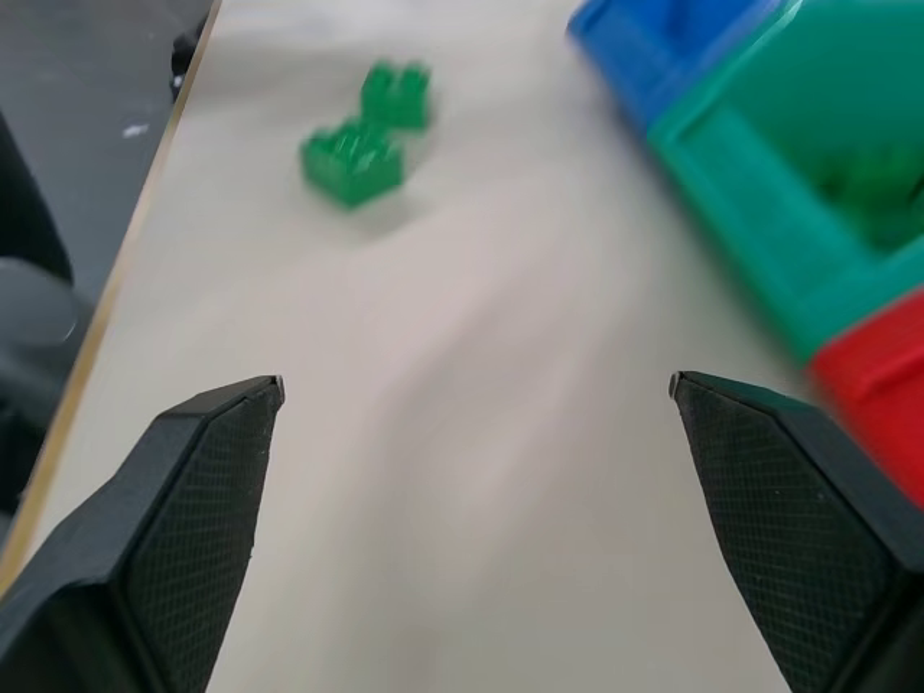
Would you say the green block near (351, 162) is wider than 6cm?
No
